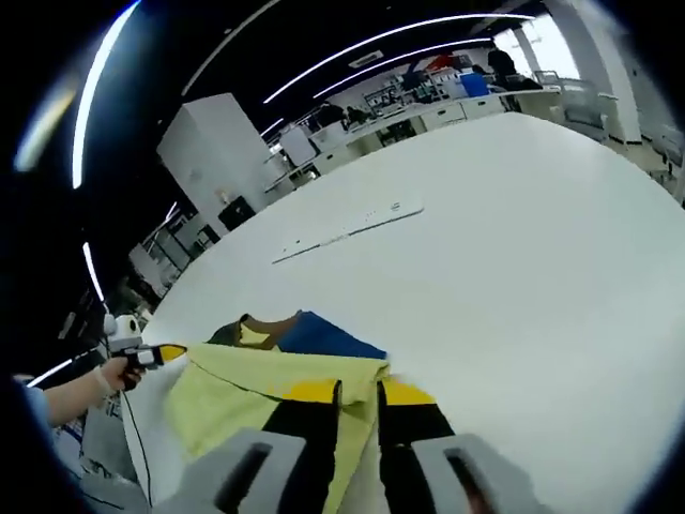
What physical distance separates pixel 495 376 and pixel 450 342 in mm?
43

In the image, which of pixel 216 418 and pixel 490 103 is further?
pixel 490 103

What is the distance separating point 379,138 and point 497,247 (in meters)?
4.656

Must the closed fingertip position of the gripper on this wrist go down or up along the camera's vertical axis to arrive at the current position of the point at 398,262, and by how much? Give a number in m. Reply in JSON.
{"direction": "up", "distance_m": 0.066}

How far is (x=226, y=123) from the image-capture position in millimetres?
2123

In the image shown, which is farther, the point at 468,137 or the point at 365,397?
the point at 468,137

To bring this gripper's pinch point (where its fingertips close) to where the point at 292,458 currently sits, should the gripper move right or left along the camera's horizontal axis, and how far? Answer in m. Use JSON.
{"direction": "left", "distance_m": 0.029}

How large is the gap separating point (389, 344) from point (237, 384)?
6.67 inches

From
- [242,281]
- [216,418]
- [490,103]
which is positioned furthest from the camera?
[490,103]

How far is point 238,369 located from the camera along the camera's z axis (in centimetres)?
21.0

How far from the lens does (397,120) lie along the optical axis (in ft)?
6.002

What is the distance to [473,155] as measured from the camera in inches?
13.96

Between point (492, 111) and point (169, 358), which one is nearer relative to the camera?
point (169, 358)

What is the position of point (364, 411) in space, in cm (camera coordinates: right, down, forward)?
(0.6, 8.9, 12.5)

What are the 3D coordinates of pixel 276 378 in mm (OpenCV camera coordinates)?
(-67, 91, 171)

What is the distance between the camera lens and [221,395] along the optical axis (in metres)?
0.203

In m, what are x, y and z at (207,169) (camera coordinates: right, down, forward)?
(-1.822, -1.281, 2.131)

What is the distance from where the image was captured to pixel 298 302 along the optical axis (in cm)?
27.6

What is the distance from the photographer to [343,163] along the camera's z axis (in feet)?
6.578

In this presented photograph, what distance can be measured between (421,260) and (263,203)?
2757 millimetres

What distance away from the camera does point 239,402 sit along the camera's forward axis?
184 mm

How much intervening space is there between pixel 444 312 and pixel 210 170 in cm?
299.3

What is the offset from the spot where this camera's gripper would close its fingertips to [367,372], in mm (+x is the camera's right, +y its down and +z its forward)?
(-3, 8, 6)

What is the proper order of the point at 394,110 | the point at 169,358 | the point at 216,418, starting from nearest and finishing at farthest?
the point at 216,418 → the point at 169,358 → the point at 394,110

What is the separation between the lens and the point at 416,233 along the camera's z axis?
0.848 ft

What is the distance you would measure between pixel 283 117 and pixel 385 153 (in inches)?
228.53

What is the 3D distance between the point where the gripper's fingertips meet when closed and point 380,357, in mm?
34
